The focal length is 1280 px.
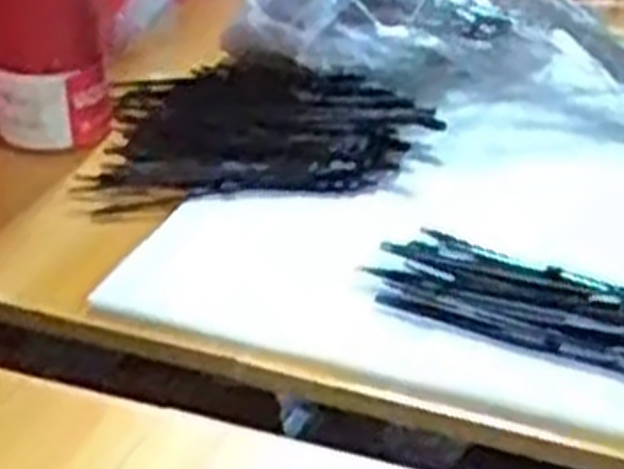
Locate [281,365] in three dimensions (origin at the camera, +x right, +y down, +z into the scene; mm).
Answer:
(-17, 73, 716)

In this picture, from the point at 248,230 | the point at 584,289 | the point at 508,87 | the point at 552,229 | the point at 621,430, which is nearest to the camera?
the point at 621,430

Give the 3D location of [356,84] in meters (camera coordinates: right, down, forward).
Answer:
(0.031, -0.106, 0.905)

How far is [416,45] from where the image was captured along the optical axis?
95.6 centimetres

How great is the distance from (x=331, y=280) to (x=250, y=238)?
65 mm

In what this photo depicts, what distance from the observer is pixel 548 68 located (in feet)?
3.277

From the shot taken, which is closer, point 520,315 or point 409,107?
point 520,315

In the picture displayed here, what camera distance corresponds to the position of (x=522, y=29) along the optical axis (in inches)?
39.14

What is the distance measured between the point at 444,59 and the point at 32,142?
0.305 m

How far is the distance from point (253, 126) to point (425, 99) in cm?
12.6

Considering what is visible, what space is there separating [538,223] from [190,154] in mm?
251

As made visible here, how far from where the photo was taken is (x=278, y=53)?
1.014 meters

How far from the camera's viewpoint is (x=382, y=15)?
3.276 ft

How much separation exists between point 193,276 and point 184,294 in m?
0.014

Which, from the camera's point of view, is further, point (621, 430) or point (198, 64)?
point (198, 64)

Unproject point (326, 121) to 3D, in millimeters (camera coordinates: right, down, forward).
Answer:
(10, -78, 882)

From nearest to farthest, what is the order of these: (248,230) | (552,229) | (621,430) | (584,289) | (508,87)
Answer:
(621,430), (584,289), (248,230), (552,229), (508,87)

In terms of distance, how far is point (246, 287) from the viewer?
2.483ft

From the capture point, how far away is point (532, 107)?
98.0cm

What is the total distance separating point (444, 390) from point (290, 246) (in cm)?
14.7

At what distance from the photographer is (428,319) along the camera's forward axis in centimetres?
73.3

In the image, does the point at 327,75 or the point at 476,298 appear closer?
the point at 476,298

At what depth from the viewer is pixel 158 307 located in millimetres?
753
